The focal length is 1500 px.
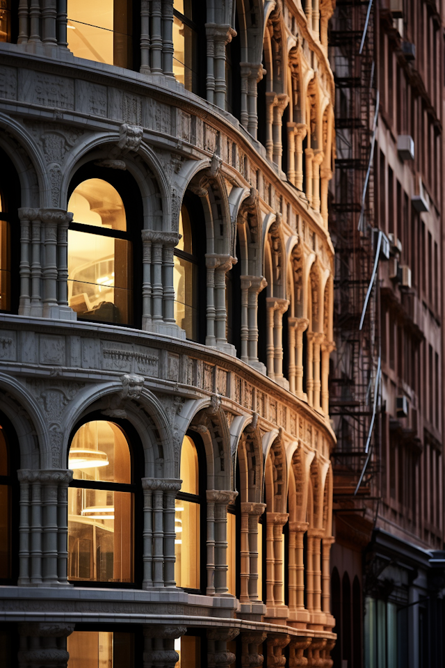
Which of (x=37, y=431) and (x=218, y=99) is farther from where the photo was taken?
(x=218, y=99)

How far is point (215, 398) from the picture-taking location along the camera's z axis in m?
24.8

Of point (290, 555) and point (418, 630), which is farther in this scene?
point (418, 630)

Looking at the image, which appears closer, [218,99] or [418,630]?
[218,99]

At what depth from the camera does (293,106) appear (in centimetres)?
3216

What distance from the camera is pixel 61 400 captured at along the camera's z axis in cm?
2209

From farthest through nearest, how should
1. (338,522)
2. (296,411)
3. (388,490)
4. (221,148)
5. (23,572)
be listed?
(388,490)
(338,522)
(296,411)
(221,148)
(23,572)

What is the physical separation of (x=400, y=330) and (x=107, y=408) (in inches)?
1272

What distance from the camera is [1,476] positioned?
21.8 m

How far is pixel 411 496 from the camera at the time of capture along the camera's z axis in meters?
55.5

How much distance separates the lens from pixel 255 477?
27.5 metres

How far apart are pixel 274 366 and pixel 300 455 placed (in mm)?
2523

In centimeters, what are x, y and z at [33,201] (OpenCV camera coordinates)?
(-282, -198, 2238)

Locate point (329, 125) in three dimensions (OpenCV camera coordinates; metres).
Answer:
(2.54, -4.95, 35.66)

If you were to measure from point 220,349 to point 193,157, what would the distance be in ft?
10.7

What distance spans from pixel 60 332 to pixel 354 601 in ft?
76.1

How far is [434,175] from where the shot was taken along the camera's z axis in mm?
65438

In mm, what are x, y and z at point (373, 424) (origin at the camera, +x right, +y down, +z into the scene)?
(4061, 2437, 40281)

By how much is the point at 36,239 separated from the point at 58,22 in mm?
3502

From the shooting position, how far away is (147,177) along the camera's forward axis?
24.0 metres

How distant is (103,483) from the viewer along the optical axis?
22922mm

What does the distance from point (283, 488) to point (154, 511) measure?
6.67m

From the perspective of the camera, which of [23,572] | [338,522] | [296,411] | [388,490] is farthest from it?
[388,490]
